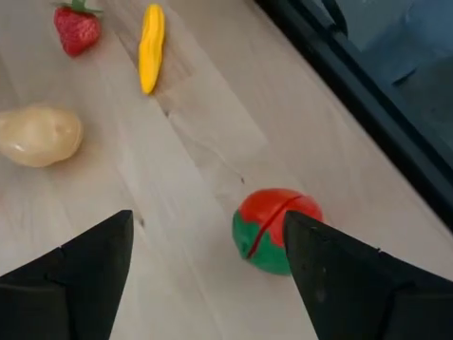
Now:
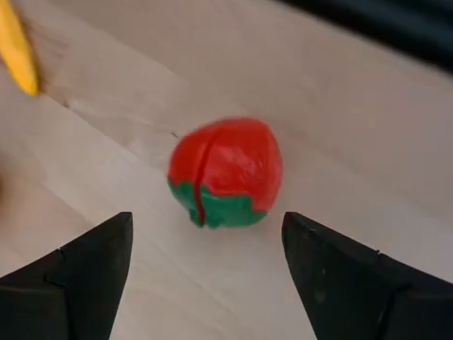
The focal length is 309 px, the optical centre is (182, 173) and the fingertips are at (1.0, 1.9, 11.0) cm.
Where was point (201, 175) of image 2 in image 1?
[269, 224]
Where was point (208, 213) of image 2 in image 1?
[257, 252]
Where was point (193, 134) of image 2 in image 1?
[270, 191]
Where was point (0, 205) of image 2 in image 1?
[70, 161]
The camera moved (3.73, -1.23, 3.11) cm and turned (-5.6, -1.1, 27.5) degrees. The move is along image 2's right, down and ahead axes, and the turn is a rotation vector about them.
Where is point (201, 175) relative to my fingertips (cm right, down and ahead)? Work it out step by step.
In image 1: (269, 224)
Lens distortion: small
With the camera's turn undone = (269, 224) rotated by (5.6, 1.1, -27.5) degrees = (281, 148)
Shift in x = 281 - 201 = 80 px
Pixels from centre = 281 - 182 = 99 px
Depth = (focal length × move right - pixels from centre × move ahead) / shift = (309 × 3.73 - 99 × 3.11) / 80 = (1152.57 - 307.89) / 80 = 844.68 / 80 = 10.6 cm
Right of the camera = (x - centre x) × depth / focal length = (201 - 182) × 10.6 / 309 = 0.7 cm
Down from the camera = (y - centre y) × depth / focal length = (175 - 173) × 10.6 / 309 = 0.1 cm
Offset = (right, down, depth) - fingertips = (0.7, 0.1, 10.6) - (1.0, 1.9, 11.0) = (-0.3, -1.8, -0.4) cm
Is that point where the fingertips would close? no
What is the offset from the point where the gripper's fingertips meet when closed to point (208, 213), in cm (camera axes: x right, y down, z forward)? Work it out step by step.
In image 1: (257, 252)
Lens distortion: small
With the camera's turn undone = (257, 252) rotated by (5.6, 1.1, -27.5) degrees = (283, 178)
Shift in x = 283 - 208 = 75 px
Pixels from centre = 283 - 182 = 101 px
Depth = (focal length × move right - pixels from centre × move ahead) / shift = (309 × 3.73 - 101 × 3.11) / 75 = (1152.57 - 314.11) / 75 = 838.46 / 75 = 11.2 cm
Right of the camera = (x - centre x) × depth / focal length = (208 - 182) × 11.2 / 309 = 0.9 cm
Down from the camera = (y - centre y) × depth / focal length = (213 - 173) × 11.2 / 309 = 1.4 cm
Offset = (right, down, depth) - fingertips = (0.9, 1.4, 11.2) - (1.0, 1.9, 11.0) = (-0.1, -0.5, 0.2) cm
Is that point where the fingertips would close? yes
